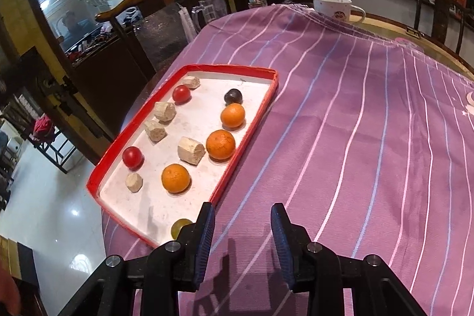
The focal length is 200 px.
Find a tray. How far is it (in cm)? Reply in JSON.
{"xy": [149, 211], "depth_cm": 22.7}
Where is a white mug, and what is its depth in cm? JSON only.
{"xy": [335, 7], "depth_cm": 34.4}
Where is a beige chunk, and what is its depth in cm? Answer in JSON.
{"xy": [191, 151], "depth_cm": 23.8}
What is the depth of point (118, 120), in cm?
114.7
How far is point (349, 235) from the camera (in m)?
0.168
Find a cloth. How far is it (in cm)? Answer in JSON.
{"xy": [375, 148], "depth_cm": 21.6}
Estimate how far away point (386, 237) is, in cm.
15.3
